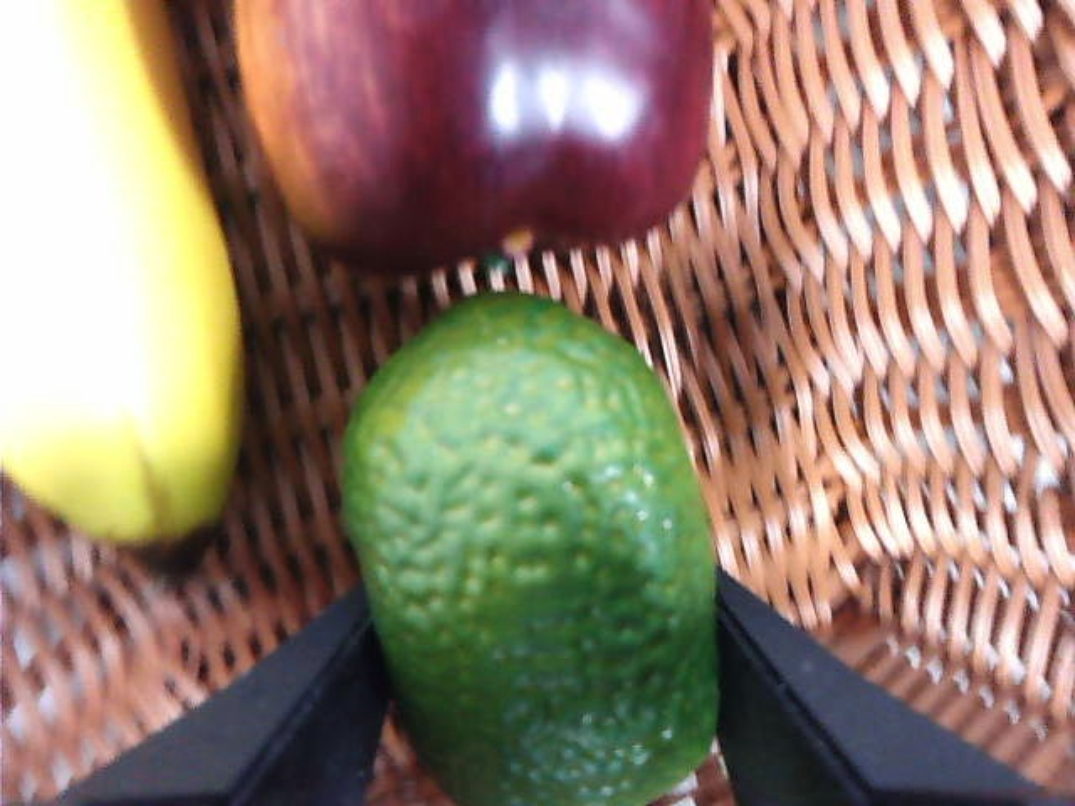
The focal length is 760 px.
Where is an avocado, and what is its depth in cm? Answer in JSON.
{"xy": [529, 556], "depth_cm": 8.2}
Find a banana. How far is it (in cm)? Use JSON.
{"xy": [101, 286], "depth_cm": 10.1}
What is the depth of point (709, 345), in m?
0.154
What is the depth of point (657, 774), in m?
0.091
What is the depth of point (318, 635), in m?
0.098
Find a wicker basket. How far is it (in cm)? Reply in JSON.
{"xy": [874, 336], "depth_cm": 13.8}
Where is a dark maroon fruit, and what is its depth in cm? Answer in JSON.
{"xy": [489, 118], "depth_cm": 8.7}
